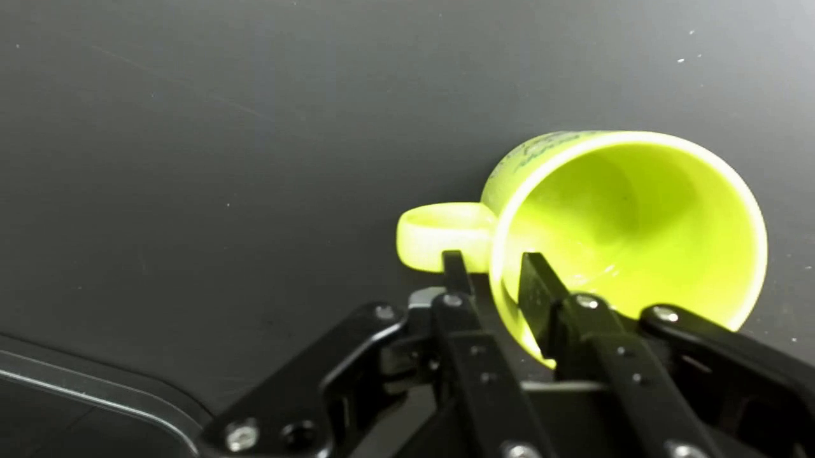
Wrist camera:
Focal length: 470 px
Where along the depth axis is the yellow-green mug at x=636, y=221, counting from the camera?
Approx. 22.5 centimetres

